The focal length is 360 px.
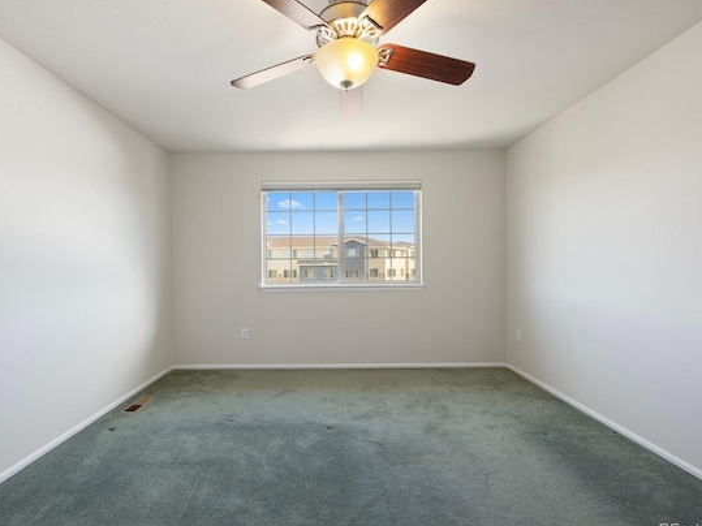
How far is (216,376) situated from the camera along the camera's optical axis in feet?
11.7

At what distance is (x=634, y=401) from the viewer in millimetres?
2401

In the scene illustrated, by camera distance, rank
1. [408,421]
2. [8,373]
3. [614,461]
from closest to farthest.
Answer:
[8,373]
[614,461]
[408,421]

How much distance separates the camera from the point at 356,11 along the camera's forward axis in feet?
5.22

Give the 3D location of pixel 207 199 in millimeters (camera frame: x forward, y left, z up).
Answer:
(3818, 1565, 686)

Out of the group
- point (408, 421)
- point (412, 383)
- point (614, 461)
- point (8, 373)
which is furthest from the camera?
point (412, 383)

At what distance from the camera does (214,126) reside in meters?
3.07

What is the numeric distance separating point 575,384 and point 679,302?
3.66 feet

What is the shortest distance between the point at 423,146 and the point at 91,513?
3.77m

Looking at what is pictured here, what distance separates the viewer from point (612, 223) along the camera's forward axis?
8.45 ft

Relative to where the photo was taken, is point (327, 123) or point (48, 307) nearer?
point (48, 307)

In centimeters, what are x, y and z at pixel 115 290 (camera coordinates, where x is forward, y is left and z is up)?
(281, 192, -23)

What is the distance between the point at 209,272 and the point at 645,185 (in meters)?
3.71

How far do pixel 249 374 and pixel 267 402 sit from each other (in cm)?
83

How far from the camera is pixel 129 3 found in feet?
5.27

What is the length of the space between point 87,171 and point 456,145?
130 inches

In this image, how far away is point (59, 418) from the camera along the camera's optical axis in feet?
7.15

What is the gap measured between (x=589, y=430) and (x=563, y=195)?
1.77 meters

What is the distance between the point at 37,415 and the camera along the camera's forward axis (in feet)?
6.59

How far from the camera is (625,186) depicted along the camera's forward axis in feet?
8.10

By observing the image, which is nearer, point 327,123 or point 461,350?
point 327,123

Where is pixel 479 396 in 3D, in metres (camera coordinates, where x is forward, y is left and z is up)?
(3.14, -1.08, -1.13)

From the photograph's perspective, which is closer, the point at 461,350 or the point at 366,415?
the point at 366,415
